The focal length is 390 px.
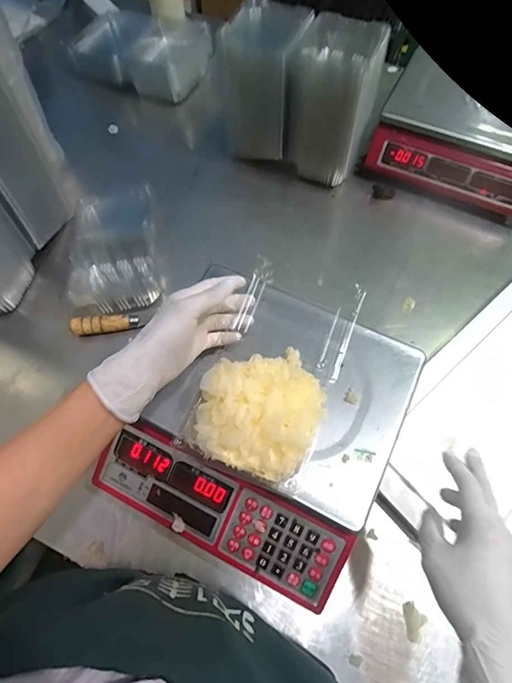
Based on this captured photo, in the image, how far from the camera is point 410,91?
0.685m

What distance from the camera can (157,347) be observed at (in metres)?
0.358

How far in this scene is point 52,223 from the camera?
62.7cm

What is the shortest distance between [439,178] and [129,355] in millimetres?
620

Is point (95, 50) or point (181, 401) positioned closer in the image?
point (181, 401)

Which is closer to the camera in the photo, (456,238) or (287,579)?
(287,579)

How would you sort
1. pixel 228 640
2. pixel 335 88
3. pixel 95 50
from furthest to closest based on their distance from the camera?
pixel 95 50, pixel 335 88, pixel 228 640

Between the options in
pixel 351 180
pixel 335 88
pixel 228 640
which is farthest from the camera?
pixel 351 180

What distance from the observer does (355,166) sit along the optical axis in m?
0.749

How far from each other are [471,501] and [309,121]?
0.593 meters

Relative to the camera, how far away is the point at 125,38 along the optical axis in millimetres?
867

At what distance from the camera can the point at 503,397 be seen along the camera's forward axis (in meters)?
0.524

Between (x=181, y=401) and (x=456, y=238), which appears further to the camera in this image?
(x=456, y=238)

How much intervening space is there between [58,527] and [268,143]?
2.196 ft

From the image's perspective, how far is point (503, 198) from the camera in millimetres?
654

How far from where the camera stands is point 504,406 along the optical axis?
20.51 inches

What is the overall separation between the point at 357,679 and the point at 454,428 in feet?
0.992

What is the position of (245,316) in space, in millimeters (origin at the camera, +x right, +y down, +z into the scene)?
(-12, -28, 445)

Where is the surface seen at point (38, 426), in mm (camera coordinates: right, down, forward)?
(-186, 72, 341)

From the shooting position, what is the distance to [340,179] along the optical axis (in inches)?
27.94

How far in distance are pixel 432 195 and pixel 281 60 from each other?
13.81 inches

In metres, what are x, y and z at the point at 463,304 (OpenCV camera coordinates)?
(0.325, -0.057, 0.610)

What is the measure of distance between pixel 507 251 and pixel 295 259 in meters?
0.359
